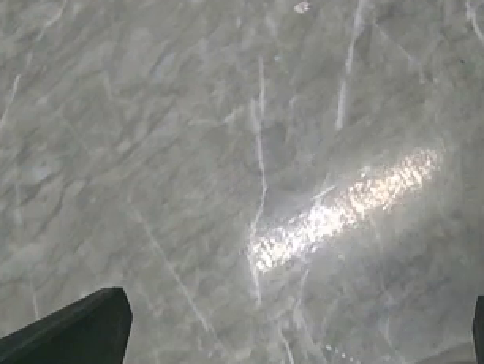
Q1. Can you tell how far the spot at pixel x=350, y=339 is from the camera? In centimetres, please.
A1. 31.7 centimetres

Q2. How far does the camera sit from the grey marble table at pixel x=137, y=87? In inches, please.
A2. 14.4 inches

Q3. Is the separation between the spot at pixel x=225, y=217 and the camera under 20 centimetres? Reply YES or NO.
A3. NO

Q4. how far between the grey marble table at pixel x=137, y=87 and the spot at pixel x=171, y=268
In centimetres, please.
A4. 10.4 centimetres

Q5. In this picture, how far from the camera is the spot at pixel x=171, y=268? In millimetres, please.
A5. 355 millimetres

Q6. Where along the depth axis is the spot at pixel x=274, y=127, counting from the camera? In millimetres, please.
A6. 335 millimetres

